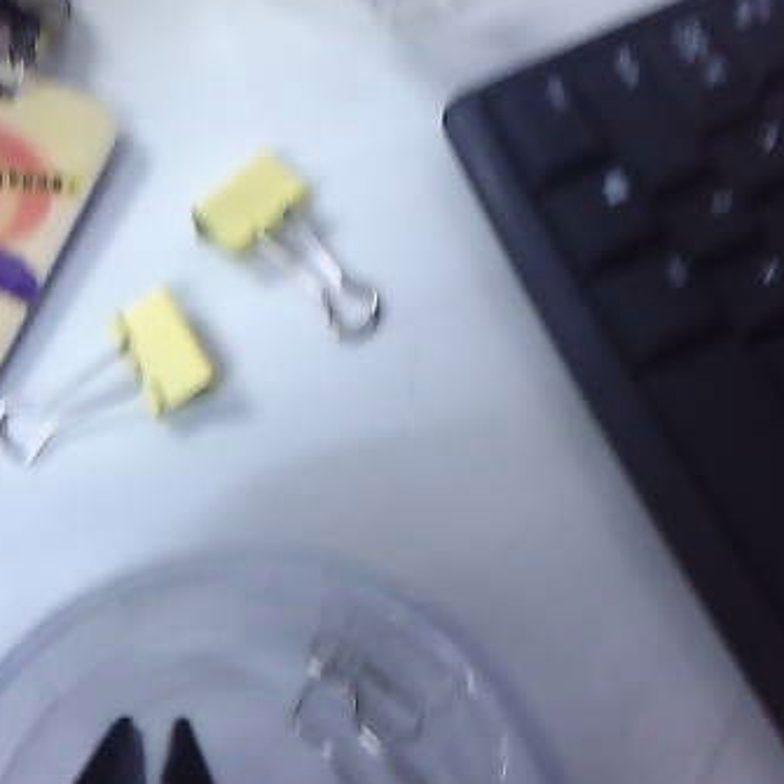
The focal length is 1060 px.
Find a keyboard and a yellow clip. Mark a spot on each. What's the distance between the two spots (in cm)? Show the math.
Keyboard: at (738, 190), depth ~ 24.6 cm
Yellow clip: at (258, 209), depth ~ 25.4 cm
Difference across the image ~ 11.1 cm
Depth difference = 25.4 - 24.6 = 0.8 cm
Total distance = sqrt(difference across the image**2 + depth difference**2) = sqrt(11.1**2 + 0.8**2) = 11.1 cm
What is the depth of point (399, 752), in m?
0.21
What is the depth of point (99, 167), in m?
0.26
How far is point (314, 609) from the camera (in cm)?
22.6
